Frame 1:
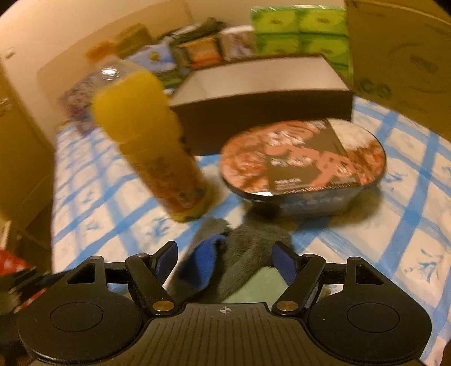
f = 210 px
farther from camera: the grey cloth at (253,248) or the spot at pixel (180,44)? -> spot at pixel (180,44)
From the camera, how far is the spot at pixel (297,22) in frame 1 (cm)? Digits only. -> 38.2
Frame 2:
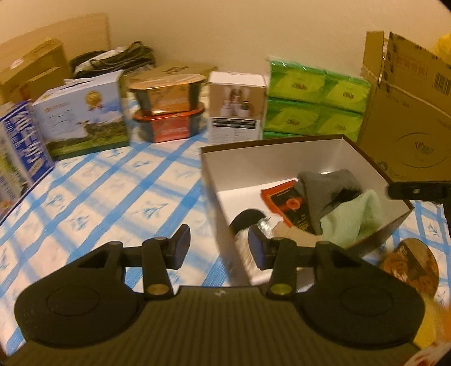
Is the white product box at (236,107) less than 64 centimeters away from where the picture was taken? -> yes
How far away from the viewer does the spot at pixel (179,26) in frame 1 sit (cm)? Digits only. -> 133.6
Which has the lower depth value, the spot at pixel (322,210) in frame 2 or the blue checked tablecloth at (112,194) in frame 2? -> spot at pixel (322,210) in frame 2
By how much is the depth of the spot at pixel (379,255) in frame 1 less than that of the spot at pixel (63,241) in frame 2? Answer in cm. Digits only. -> 11.5
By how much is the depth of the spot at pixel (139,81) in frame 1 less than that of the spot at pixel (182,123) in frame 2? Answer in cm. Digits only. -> 37.4
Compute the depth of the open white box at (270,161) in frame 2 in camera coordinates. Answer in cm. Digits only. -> 41.8
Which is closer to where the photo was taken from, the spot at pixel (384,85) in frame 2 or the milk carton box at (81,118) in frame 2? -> spot at pixel (384,85) in frame 2
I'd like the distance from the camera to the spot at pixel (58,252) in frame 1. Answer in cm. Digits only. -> 34.4
